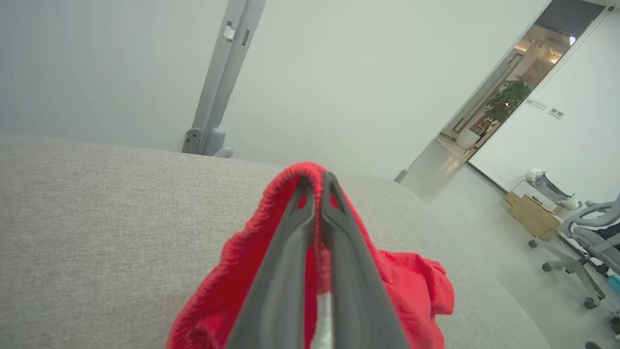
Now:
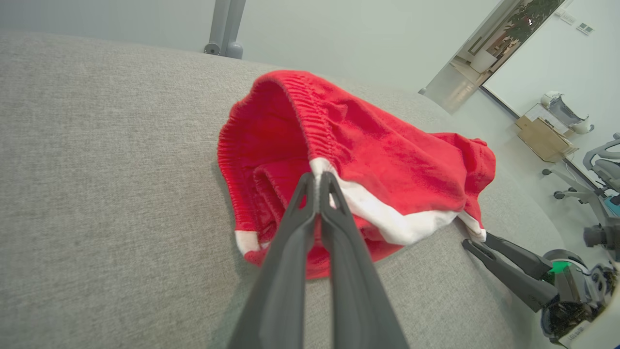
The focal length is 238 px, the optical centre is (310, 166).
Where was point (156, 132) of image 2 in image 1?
[61, 264]
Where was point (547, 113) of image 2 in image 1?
[533, 189]
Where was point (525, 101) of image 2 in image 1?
[511, 177]
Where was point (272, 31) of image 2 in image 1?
[256, 118]
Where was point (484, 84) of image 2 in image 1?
[470, 160]
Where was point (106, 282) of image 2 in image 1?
out of view
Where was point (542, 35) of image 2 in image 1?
[518, 118]
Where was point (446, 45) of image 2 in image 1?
[424, 132]
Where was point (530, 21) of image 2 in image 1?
[506, 105]
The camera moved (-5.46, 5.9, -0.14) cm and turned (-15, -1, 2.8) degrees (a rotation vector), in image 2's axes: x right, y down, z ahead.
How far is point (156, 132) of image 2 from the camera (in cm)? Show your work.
Same point in image 1: (61, 264)
Lens distortion: too large to triangulate
Estimated depth: about 17.2 cm
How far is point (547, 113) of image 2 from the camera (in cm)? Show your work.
Same point in image 1: (533, 189)
Lens distortion: too large to triangulate
Estimated depth: about 282.5 cm
